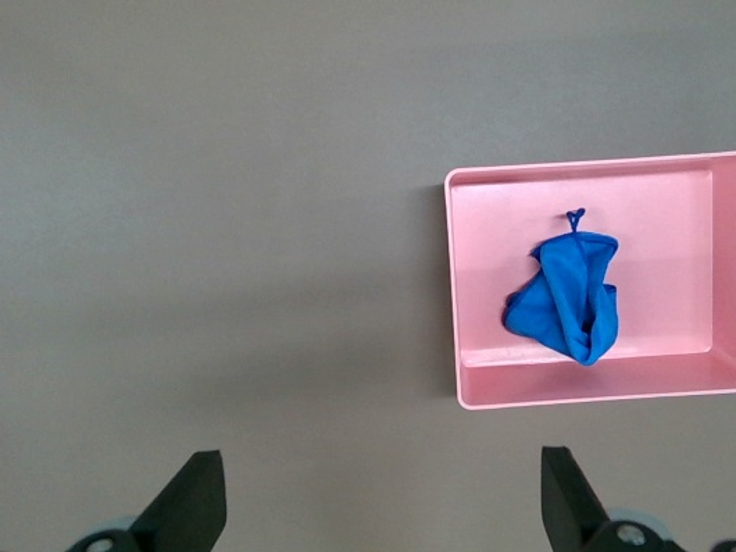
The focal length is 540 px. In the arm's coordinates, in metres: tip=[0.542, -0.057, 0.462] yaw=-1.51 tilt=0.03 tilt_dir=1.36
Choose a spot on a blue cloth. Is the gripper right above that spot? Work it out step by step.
Blue cloth: pixel (564, 309)
Going straight down, the gripper lands at: (417, 270)
Gap right in the picture ≈ 0.156 m
Gap up in the picture ≈ -0.035 m
Picture right, in the arm's axes = (cos(yaw), sin(yaw)) = (cos(-1.51), sin(-1.51)) = (0.061, -0.998)
Picture up, in the arm's axes = (-sin(yaw), cos(yaw)) = (0.998, 0.061)
Move = gap right * picture right + gap up * picture up = 0.156 * (0.061, -0.998) + (-0.035) * (0.998, 0.061) = (-0.025, -0.158) m
Goal = tip + move = (0.542, -0.057) + (-0.025, -0.158) = (0.517, -0.215) m
Distance to move = sqrt((-0.025)^2 + (-0.158)^2) = 0.160 m
Lined up (within 0.02 m)? 0.160 >= 0.02, so no
